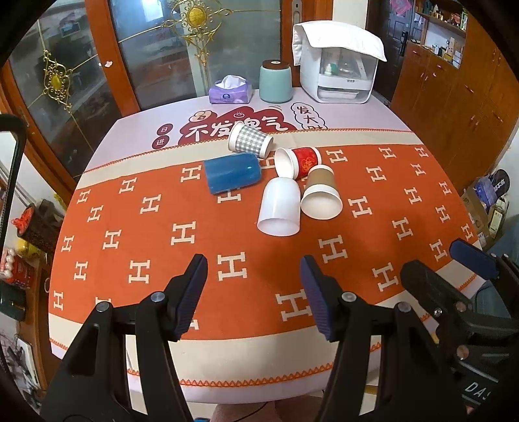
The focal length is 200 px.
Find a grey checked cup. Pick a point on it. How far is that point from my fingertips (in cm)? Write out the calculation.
Where the fingertips would meet: at (254, 257), depth ≈ 13.1 cm
Grey checked cup: at (248, 139), depth ≈ 41.6 cm
Ahead = object depth − fingertip depth = 41.6 − 13.1 = 28.5 cm
Right of the fingertips ≈ -1.3 cm
Down from the fingertips ≈ -17.8 cm
Distance = √(ahead² + right² + down²) = √(28.5² + (-1.3)² + (-17.8)²) = 33.6 cm
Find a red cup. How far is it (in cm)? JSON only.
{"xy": [298, 161], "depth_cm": 36.5}
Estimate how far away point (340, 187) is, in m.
0.402
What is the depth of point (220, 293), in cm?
29.3
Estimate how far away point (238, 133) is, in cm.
41.7
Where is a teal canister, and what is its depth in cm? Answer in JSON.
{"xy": [275, 81], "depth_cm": 54.9}
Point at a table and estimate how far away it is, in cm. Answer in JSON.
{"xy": [373, 107], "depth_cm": 62.6}
